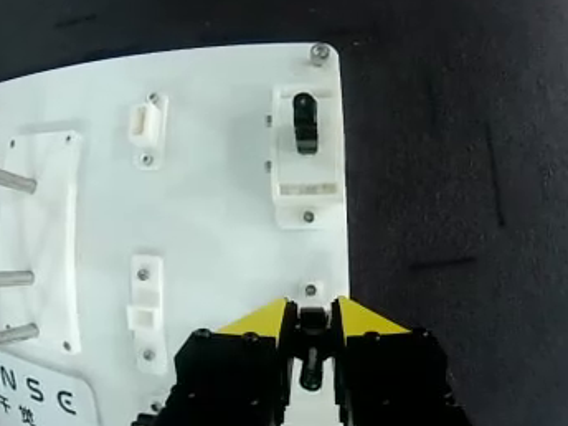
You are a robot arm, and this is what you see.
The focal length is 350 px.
- What distance separates point (167, 50) from point (266, 0)? Give it in centimeters.
= 6.4
- Let me know the depth of point (494, 142). Give it in centimeters.
= 16.0
- How far does point (53, 101) lie from the point of view of this shot? Give it in centimeters.
= 17.0
